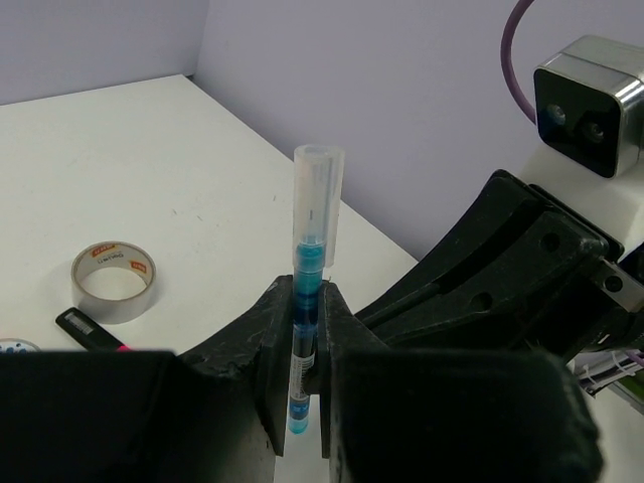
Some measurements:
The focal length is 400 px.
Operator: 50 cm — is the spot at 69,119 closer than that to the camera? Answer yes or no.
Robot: no
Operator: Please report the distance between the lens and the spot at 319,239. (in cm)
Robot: It's about 12.6 cm away.
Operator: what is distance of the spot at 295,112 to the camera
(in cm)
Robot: The spot at 295,112 sits about 79.9 cm away.
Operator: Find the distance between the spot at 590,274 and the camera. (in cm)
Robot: I'd say 15.1 cm.
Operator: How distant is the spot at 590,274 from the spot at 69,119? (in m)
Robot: Roughly 0.712 m in a straight line.
